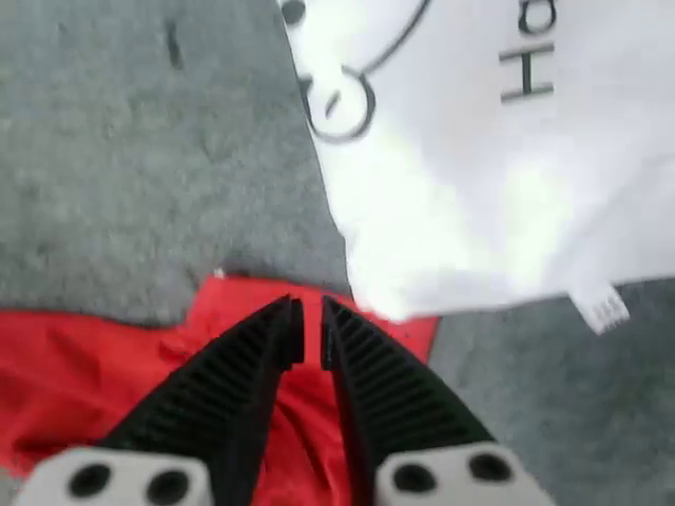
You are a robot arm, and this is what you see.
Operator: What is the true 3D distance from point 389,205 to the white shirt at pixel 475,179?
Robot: Roughly 1.3 in.
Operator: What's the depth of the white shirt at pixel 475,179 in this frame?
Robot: Somewhere near 7.0 in.
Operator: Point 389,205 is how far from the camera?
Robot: About 7.3 in from the camera.
